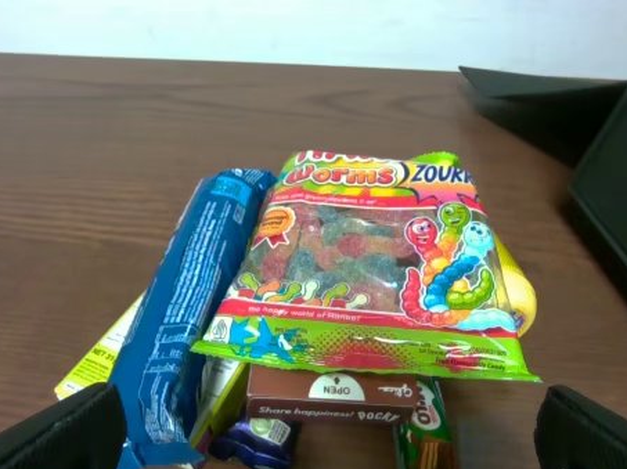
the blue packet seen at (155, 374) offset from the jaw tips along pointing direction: 0.07 m
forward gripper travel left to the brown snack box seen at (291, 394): 0.07 m
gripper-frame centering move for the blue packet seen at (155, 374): left by 0.07 m / down by 0.05 m
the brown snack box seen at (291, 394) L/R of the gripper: left
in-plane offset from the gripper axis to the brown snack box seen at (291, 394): left by 0.01 m / down by 0.07 m
